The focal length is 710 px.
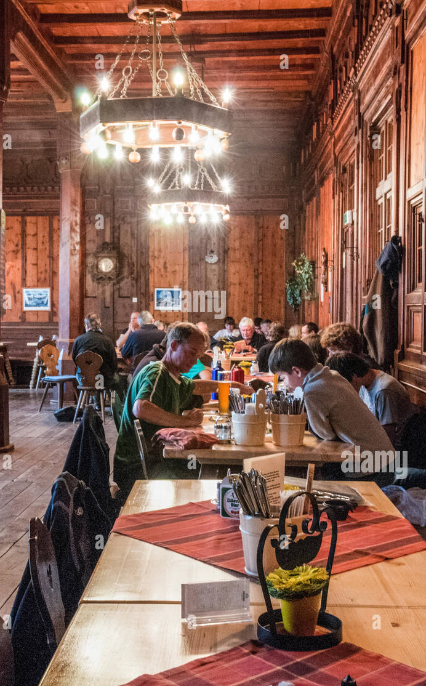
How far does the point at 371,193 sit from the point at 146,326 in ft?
12.2

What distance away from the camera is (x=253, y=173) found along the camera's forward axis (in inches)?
496

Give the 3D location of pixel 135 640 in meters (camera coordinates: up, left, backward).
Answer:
(-0.59, 0.15, -1.41)

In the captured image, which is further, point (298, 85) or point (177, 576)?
point (298, 85)

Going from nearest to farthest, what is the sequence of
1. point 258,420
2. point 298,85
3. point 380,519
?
point 380,519
point 258,420
point 298,85

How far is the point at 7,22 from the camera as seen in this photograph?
7025 mm

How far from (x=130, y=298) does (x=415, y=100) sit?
28.4ft

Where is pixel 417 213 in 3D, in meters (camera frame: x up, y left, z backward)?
(0.84, -1.32, -4.64)

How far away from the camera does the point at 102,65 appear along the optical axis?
31.7 ft

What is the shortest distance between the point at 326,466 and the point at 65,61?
7616 millimetres

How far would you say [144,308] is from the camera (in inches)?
500

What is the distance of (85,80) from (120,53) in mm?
2196

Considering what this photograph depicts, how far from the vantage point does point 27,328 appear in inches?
509

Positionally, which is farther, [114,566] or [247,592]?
[114,566]

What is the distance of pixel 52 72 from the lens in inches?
360

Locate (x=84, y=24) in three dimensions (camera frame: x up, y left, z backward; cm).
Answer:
(367, 149, -810)

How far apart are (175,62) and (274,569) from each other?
872 centimetres

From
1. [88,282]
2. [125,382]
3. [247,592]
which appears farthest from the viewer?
[88,282]

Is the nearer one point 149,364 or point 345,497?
point 345,497

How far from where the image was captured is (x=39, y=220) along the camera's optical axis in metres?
13.0

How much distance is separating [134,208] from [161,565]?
1133 cm

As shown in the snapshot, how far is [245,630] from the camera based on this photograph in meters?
1.48

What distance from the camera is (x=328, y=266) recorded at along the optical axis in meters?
9.05
